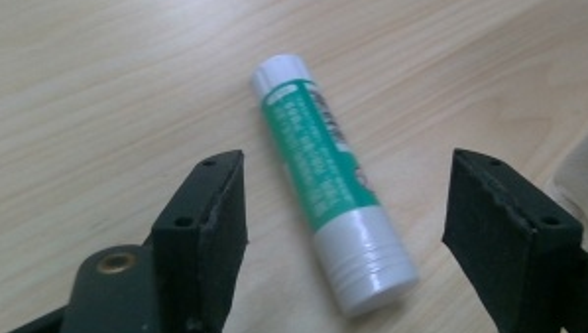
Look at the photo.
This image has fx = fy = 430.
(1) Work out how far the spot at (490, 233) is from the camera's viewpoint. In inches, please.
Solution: Approx. 3.2 in.
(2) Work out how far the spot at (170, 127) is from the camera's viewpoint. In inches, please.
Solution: Approx. 7.1 in.
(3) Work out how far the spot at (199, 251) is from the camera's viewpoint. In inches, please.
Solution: Approx. 2.9 in.
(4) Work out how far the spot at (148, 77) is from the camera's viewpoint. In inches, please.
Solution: Approx. 7.7 in.
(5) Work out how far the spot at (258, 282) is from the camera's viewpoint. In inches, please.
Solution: Approx. 5.8 in.
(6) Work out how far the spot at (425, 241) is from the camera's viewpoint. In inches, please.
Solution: Approx. 6.2 in.
